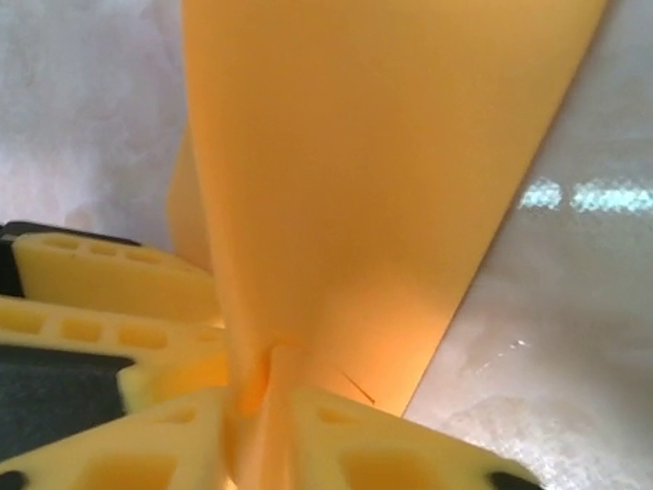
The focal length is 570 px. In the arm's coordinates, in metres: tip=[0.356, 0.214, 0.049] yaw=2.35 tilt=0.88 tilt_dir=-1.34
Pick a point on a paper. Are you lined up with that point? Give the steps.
Paper: at (371, 135)
Where the gripper would land, going straight down: (267, 409)
Error right in the image ≈ -0.001 m
Error up in the image ≈ 0.047 m
Image right, in the arm's axes = (cos(yaw), sin(yaw)) = (cos(2.35), sin(2.35)) = (-0.703, 0.711)
Image up, in the arm's axes = (-sin(yaw), cos(yaw)) = (-0.711, -0.703)
Move = error right × image right + error up × image up = -0.001 × (-0.703, 0.711) + 0.047 × (-0.711, -0.703) = (-0.033, -0.034) m
Target = tip + move = (0.356, 0.214) + (-0.033, -0.034) = (0.323, 0.180) m
Length of the move = √((-0.033)² + (-0.034)²) = 0.047 m
Lined up (within 0.02 m)? 0.047 ≥ 0.02, so no
